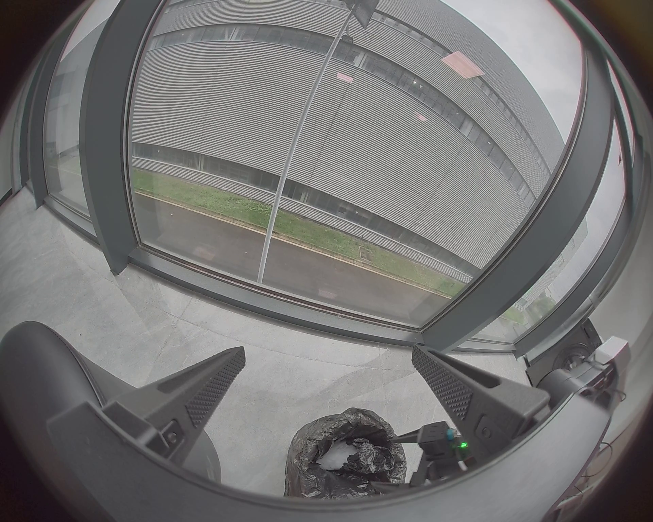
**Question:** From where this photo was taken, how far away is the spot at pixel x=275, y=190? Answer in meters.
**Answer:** Roughly 0.428 meters from the viewpoint.

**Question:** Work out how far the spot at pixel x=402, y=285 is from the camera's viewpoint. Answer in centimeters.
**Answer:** The depth is 62.5 centimeters.

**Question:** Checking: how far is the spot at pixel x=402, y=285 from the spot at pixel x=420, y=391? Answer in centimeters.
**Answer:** About 48.0 centimeters apart.

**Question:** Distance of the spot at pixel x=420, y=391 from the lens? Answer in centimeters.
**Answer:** Around 59.5 centimeters.

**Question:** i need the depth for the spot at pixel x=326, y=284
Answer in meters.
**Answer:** The camera is 0.626 meters from the spot at pixel x=326, y=284.

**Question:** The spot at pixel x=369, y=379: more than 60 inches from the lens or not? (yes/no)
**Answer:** no

